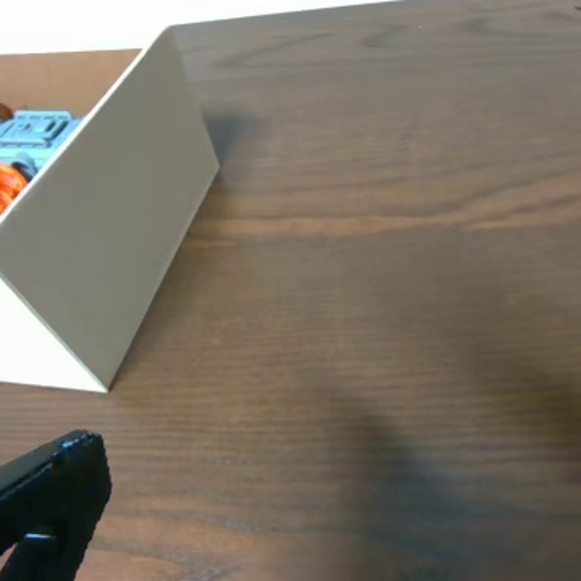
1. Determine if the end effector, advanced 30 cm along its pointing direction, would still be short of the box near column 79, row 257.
No
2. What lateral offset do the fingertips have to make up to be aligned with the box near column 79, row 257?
Seen from the wrist camera, the box near column 79, row 257 is offset from the fingertips by 123 mm to the left.
